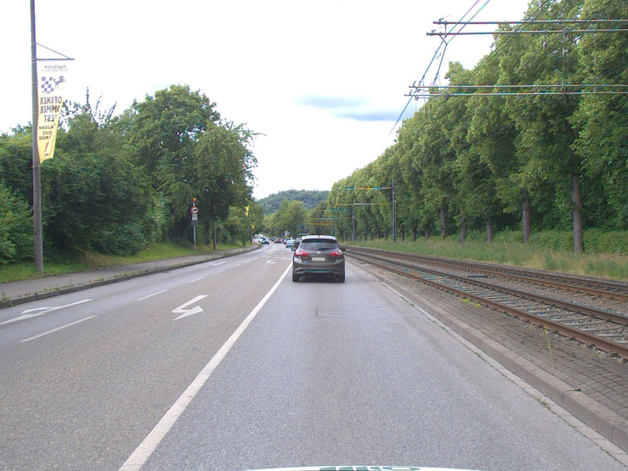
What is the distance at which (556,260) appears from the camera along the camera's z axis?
27219 millimetres

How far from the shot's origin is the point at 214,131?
2391 inches

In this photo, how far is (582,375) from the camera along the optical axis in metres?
6.16

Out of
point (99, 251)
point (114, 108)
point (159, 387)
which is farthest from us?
point (99, 251)

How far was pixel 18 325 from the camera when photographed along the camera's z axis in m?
11.5

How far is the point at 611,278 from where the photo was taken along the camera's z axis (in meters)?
20.6

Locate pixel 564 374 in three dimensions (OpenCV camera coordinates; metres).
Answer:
(2.55, 1.35, 6.37)

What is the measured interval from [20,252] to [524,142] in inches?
1079

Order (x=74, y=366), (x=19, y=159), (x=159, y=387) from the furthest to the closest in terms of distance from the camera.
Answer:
1. (x=19, y=159)
2. (x=74, y=366)
3. (x=159, y=387)

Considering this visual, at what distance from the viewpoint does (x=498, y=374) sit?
698cm

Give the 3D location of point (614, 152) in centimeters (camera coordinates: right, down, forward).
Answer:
(1207, -319, 2500)

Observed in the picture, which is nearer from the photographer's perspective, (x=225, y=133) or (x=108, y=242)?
(x=108, y=242)

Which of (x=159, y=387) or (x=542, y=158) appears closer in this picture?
(x=159, y=387)

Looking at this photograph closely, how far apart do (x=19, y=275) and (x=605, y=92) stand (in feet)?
74.1

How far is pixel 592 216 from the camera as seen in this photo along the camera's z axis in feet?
112

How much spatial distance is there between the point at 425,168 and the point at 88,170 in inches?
1682

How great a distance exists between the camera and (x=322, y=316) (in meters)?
12.1

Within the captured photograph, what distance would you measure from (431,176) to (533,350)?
56105 mm

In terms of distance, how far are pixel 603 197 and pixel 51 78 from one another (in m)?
25.9

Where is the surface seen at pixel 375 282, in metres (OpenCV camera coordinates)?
(2.02, 1.48, 20.78)

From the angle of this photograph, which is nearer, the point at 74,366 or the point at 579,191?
the point at 74,366

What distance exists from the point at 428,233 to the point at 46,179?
52094mm

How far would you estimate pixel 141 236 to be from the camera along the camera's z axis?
38.7 m
